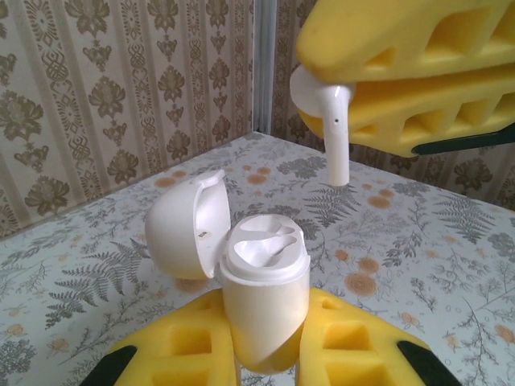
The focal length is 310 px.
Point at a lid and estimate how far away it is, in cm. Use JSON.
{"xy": [188, 221], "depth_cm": 6.2}
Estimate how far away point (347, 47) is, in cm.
6.5
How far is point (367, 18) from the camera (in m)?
0.064
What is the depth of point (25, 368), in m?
0.304
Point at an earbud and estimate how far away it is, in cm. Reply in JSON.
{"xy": [323, 100], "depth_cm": 7.1}
